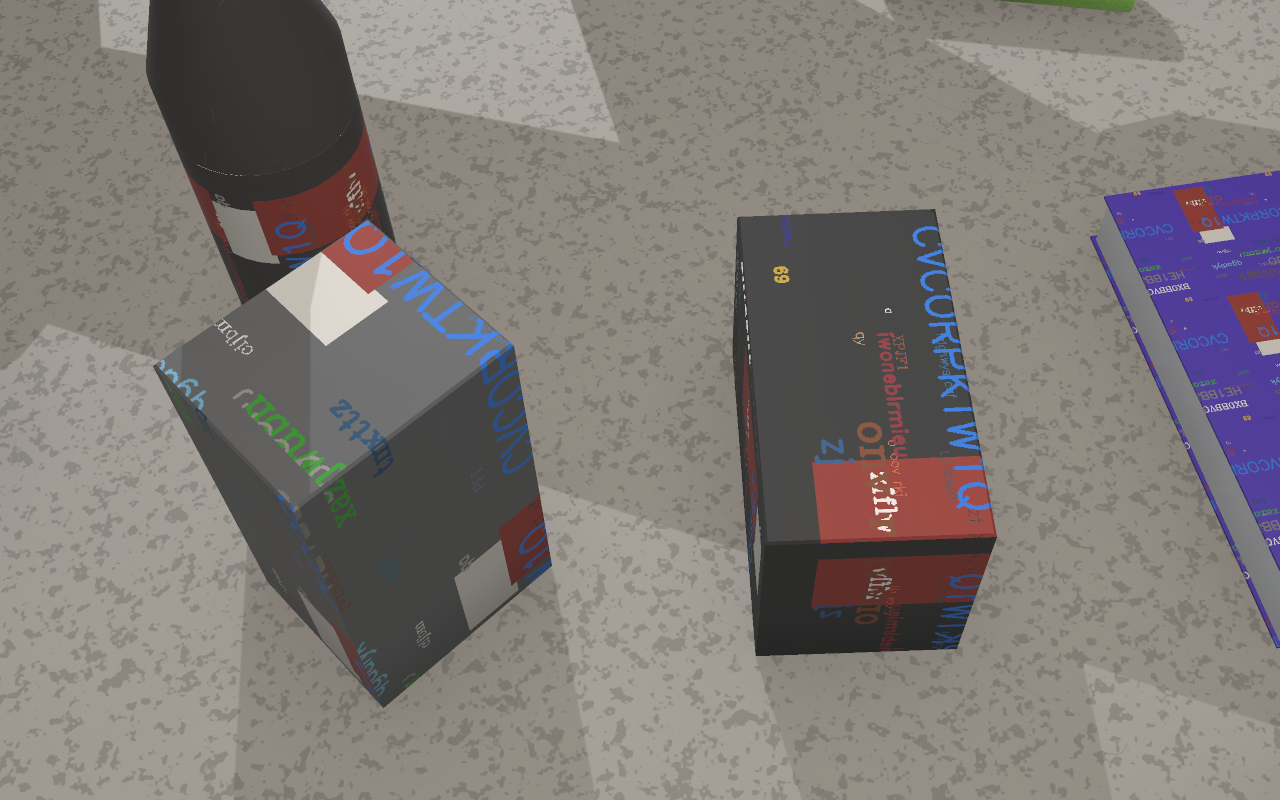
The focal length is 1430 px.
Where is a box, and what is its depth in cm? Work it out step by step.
Location: (855, 436)
Endpoints: (846, 213), (880, 651)
Apparent size = sqrt((880 - 846)^2 + (651 - 213)^2) = 439 px
Actual size ≈ 14.4 cm
Depth = focal length * actual size / apparent size = 1430 * 14.4 / 439 = 46.9 cm
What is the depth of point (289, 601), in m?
0.48
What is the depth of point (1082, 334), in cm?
54.1
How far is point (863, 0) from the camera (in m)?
0.65
